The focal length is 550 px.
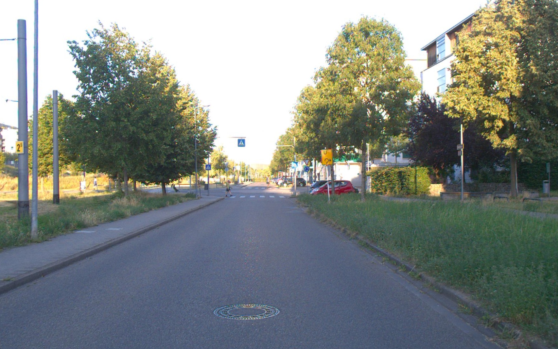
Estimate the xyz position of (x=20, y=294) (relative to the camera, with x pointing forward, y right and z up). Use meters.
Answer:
(7.88, -3.71, -1.64)

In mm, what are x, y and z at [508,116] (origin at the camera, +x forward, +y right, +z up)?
(26847, 11218, 2715)

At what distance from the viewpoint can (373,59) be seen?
2451 cm

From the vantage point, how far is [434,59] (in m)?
58.2

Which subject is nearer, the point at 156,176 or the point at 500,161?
the point at 500,161

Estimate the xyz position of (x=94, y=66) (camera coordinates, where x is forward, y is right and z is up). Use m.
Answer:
(26.11, -8.77, 4.90)

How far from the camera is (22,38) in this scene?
728 inches

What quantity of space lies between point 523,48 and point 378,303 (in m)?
25.4

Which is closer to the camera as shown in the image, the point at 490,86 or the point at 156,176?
the point at 490,86

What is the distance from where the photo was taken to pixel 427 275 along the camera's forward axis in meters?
8.17

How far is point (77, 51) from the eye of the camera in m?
27.2

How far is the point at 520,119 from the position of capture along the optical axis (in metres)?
26.4

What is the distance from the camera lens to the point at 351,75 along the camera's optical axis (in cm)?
2486

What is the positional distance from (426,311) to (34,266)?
6791mm

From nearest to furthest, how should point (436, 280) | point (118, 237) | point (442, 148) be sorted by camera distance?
point (436, 280) → point (118, 237) → point (442, 148)

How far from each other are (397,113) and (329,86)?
3247 mm

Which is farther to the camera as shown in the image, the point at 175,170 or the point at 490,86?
the point at 175,170

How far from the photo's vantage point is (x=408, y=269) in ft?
30.2

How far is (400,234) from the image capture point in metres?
11.0

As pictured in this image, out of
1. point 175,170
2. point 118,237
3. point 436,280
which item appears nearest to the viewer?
point 436,280

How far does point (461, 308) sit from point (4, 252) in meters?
9.19

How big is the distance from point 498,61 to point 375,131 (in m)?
6.32

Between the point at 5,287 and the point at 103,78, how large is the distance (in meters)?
19.7
